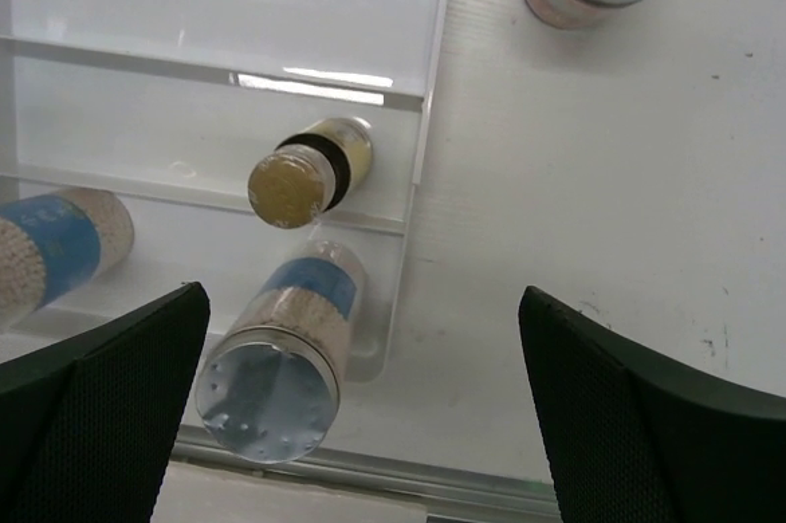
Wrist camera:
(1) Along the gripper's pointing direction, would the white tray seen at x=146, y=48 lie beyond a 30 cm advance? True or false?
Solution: false
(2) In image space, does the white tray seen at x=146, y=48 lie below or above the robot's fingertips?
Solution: In the picture, the white tray seen at x=146, y=48 is above the robot's fingertips.
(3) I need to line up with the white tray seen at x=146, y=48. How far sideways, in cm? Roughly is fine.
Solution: Maybe 14 cm left.
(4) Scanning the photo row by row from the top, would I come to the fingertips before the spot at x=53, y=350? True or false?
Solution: True.
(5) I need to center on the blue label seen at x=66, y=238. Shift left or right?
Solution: The blue label seen at x=66, y=238? left.
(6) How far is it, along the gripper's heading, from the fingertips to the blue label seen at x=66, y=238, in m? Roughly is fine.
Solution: 0.10 m from the fingertips.
